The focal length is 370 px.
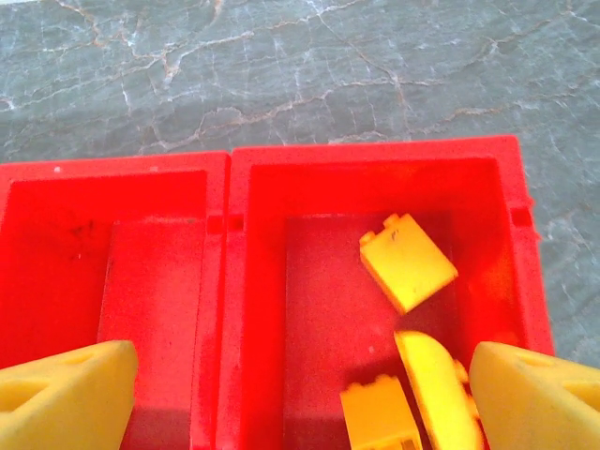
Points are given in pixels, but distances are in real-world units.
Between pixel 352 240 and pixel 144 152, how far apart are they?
0.16m

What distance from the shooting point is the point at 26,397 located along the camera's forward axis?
70mm

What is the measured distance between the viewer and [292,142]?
0.25 meters

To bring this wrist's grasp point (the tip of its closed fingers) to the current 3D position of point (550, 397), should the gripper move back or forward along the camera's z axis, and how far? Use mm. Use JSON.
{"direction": "back", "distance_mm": 28}

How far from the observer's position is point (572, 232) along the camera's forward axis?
0.21m

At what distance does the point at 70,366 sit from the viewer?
7.5cm

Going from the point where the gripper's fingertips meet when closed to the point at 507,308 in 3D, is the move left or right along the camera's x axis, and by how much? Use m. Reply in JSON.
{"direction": "right", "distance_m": 0.080}

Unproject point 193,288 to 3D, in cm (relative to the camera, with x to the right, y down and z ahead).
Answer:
(-6.9, 4.1, 22.8)

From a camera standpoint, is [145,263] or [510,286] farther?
[145,263]

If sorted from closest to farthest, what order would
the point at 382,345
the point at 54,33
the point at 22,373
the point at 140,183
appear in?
the point at 22,373 < the point at 140,183 < the point at 382,345 < the point at 54,33

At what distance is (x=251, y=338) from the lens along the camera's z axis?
0.15 m

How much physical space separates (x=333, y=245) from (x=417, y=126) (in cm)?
9.5

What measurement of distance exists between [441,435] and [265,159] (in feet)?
0.47

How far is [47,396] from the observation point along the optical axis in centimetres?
6.4

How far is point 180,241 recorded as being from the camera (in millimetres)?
236

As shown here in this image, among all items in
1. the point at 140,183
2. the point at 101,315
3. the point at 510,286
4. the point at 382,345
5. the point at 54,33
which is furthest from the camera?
the point at 54,33

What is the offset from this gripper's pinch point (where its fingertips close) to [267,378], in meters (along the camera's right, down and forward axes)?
(-0.017, 0.037, 0.075)

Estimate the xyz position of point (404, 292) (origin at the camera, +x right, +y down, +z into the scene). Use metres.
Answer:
(0.049, 0.034, 0.178)

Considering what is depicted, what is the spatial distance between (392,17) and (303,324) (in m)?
0.22

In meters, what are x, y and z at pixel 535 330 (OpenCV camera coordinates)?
(0.082, 0.038, 0.128)

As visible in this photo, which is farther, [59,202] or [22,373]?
[59,202]

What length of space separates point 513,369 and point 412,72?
21.7 cm

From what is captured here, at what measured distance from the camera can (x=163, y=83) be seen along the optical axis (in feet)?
0.90

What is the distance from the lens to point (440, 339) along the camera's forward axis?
0.658ft

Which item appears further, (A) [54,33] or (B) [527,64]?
(A) [54,33]

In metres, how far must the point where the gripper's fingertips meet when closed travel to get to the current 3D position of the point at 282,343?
0.12

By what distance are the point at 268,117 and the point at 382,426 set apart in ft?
0.65
